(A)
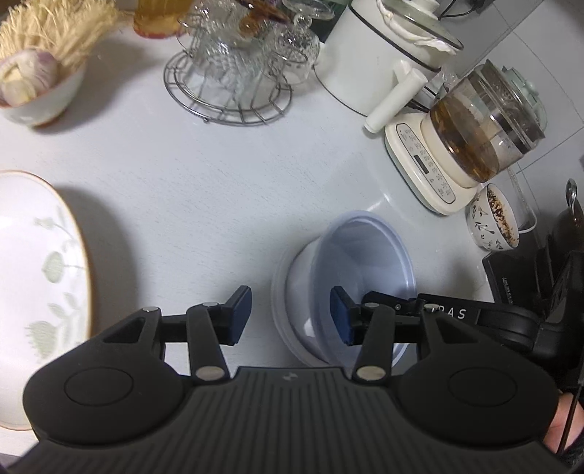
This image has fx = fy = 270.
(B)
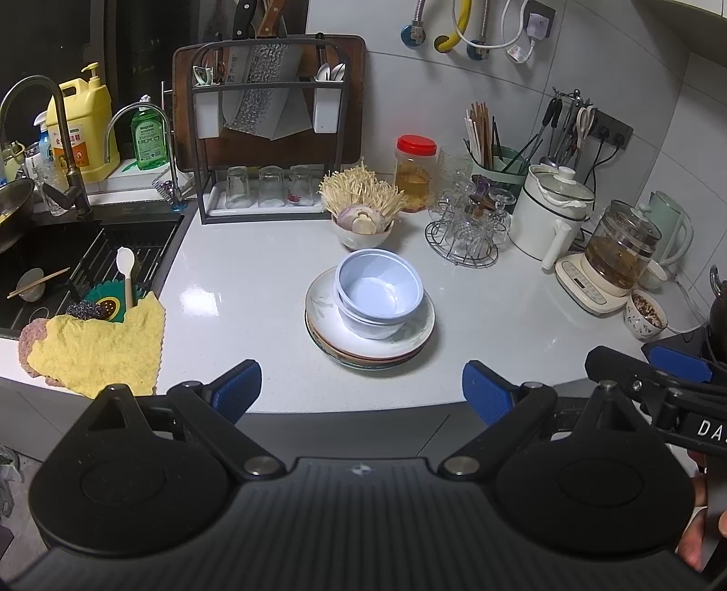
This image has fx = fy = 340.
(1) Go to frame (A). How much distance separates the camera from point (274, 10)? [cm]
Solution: 19.2
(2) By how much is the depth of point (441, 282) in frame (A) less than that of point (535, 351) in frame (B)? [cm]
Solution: 20.3
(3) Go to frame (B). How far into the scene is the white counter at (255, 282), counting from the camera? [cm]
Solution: 56.8
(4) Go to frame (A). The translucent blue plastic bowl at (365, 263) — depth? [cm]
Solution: 22.0
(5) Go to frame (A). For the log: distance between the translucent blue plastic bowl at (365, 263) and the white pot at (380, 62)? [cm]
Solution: 27.0
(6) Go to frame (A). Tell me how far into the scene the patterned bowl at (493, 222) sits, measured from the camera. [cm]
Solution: 34.4
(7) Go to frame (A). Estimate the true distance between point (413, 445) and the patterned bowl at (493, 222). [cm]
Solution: 42.8
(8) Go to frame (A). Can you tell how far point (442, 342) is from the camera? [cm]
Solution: 6.8
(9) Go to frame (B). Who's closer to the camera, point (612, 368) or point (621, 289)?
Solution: point (612, 368)
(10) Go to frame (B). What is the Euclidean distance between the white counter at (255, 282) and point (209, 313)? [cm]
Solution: 10.0
